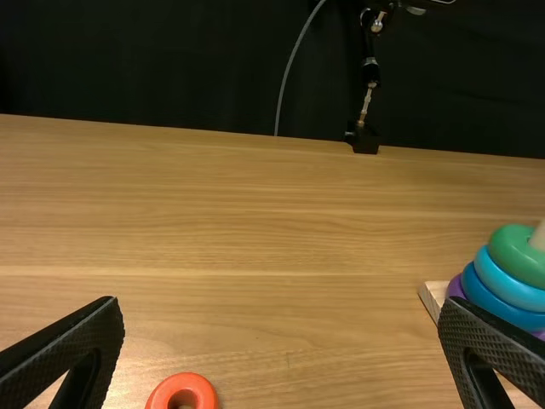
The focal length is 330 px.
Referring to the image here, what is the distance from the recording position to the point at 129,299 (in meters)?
0.272

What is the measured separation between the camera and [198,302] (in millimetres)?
278

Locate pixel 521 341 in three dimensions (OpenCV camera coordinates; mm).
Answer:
(47, 27, 64)

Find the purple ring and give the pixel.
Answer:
(457,288)

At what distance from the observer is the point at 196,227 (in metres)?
0.364

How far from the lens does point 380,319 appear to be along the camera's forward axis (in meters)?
0.290

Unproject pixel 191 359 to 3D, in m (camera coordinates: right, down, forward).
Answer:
(-0.060, 0.111, 0.236)

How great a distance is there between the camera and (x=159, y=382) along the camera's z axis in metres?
0.219

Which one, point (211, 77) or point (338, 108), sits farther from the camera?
point (338, 108)

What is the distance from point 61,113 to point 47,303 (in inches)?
19.27

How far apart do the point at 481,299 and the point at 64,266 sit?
1.141 ft

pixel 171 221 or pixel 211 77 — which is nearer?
pixel 171 221

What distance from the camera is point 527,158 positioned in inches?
28.14

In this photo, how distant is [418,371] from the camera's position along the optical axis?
0.251 meters

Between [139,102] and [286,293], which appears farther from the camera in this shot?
[139,102]

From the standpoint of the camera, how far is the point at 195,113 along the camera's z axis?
0.645m

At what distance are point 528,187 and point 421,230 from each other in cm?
32.0

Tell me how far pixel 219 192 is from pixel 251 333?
210 millimetres
